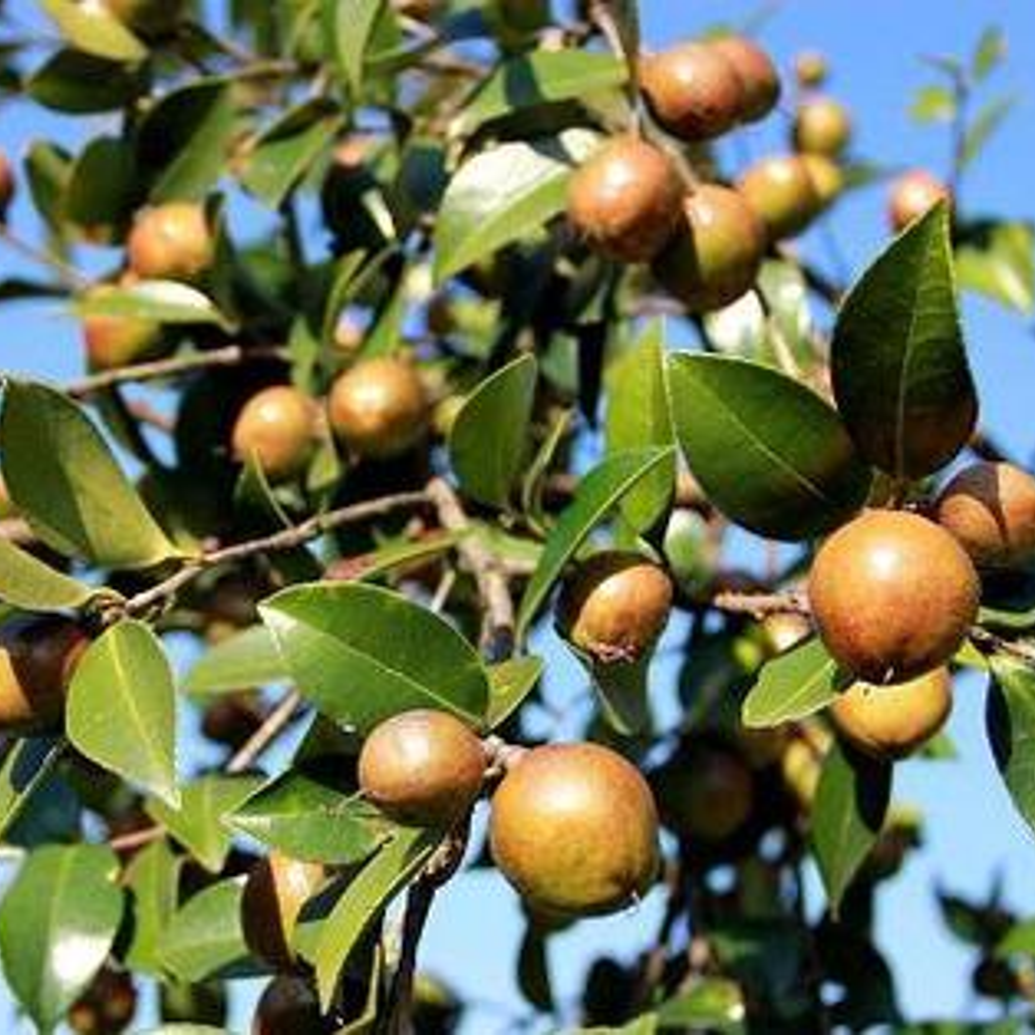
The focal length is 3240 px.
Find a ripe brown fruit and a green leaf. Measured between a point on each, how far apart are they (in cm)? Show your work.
Ripe brown fruit: pixel (891, 594), depth ≈ 66.1 cm
Green leaf: pixel (904, 357), depth ≈ 68.3 cm
Difference across the image ≈ 5.0 cm
Depth difference = 68.3 - 66.1 = 2.2 cm
Total distance = √(difference across the image² + depth difference²) = √(5.0² + 2.2²) = 5.5 cm
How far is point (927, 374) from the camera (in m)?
0.68
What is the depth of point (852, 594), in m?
0.67
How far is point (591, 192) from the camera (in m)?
0.89
